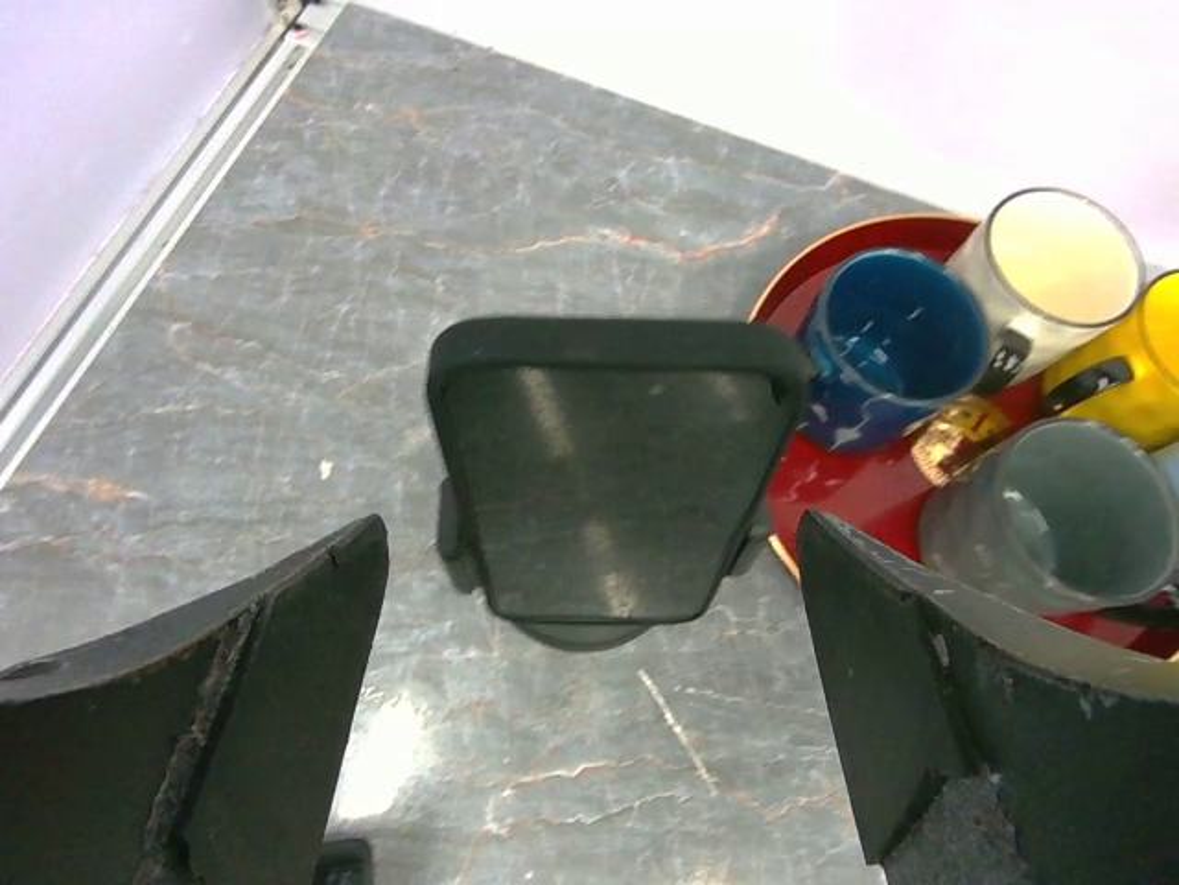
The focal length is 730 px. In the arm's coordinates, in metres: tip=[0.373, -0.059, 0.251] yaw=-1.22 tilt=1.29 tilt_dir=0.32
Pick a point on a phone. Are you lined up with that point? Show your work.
Phone: pixel (605, 489)
Where the gripper would land if lowered straight down: (562, 621)
Error right in the picture ≈ 0.004 m
Error up in the picture ≈ 0.018 m
Picture right, in the arm's axes = (cos(yaw), sin(yaw)) = (cos(-1.22), sin(-1.22)) = (0.344, -0.939)
Picture up, in the arm's axes = (-sin(yaw), cos(yaw)) = (0.939, 0.344)
Move = error right * picture right + error up * picture up = 0.004 * (0.344, -0.939) + 0.018 * (0.939, 0.344) = (0.018, 0.002) m
Goal = tip + move = (0.373, -0.059) + (0.018, 0.002) = (0.391, -0.057) m
Length of the move = sqrt(0.018^2 + 0.002^2) = 0.018 m
Lined up (within 0.02 m)? 0.018 < 0.02, so yes
